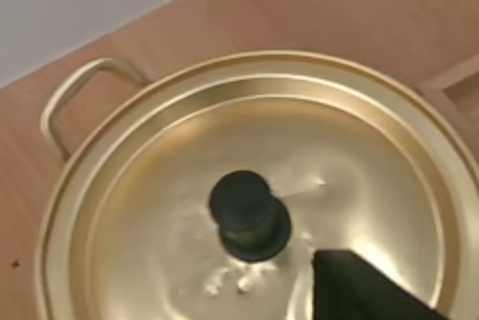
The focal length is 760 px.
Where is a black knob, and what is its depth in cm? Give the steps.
Location: (251, 212)
Endpoints: (217, 232), (282, 200)
Size in pixels = sqrt((282 - 217)^2 + (232 - 200)^2) = 72 px
Actual size: about 2.5 cm
Distance from the camera = focal length * actual size / size in pixels = 760 * 2.5 / 72 = 26.4 cm
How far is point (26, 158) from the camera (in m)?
0.422
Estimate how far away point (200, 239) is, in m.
0.281
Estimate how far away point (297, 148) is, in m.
0.298
